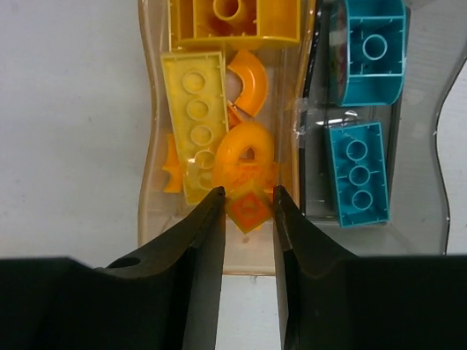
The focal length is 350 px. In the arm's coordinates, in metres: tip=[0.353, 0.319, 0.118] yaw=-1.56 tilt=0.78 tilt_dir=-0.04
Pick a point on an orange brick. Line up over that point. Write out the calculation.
Orange brick: at (249, 212)
Going straight down, the gripper lands at: (250, 194)
Gap right in the image: about -0.001 m
Gap up in the image: about -0.007 m
Image right, in the arm's axes = (cos(yaw), sin(yaw)) = (cos(-1.56), sin(-1.56)) = (0.011, -1.000)
Image up, in the arm's axes = (-sin(yaw), cos(yaw)) = (1.000, 0.011)
Move = gap right * image right + gap up * image up = -0.001 * (0.011, -1.000) + (-0.007) * (1.000, 0.011) = (-0.007, 0.001) m
Target = tip + move = (0.353, 0.319) + (-0.007, 0.001) = (0.346, 0.320) m
Length of the move = sqrt((-0.007)^2 + 0.001^2) = 0.007 m
Lined up to begin with (within 0.02 m)? 0.007 < 0.02, so yes
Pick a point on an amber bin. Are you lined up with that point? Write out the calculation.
Amber bin: at (147, 68)
Going straight down, the gripper lands at: (250, 194)
Gap right in the image: about -0.058 m
Gap up in the image: about 0.062 m
Image right, in the arm's axes = (cos(yaw), sin(yaw)) = (cos(-1.56), sin(-1.56)) = (0.011, -1.000)
Image up, in the arm's axes = (-sin(yaw), cos(yaw)) = (1.000, 0.011)
Move = gap right * image right + gap up * image up = -0.058 * (0.011, -1.000) + 0.062 * (1.000, 0.011) = (0.061, 0.059) m
Target = tip + move = (0.353, 0.319) + (0.061, 0.059) = (0.414, 0.378) m
Length of the move = sqrt(0.061^2 + 0.059^2) = 0.085 m
Lined up (within 0.02 m)? 0.085 >= 0.02, so no
